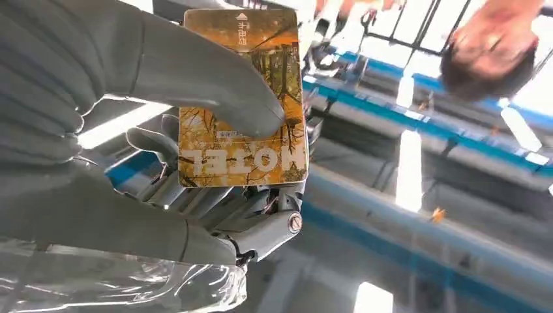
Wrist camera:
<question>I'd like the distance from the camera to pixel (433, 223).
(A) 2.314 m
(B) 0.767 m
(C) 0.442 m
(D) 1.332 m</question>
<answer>A</answer>
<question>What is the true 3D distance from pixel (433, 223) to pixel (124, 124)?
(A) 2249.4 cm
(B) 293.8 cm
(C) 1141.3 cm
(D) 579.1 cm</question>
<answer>B</answer>
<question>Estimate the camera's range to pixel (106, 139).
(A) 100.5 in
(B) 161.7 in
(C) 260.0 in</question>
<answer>A</answer>
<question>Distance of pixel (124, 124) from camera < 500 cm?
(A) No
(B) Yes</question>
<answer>B</answer>
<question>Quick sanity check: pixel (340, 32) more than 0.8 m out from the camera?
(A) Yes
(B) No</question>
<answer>A</answer>
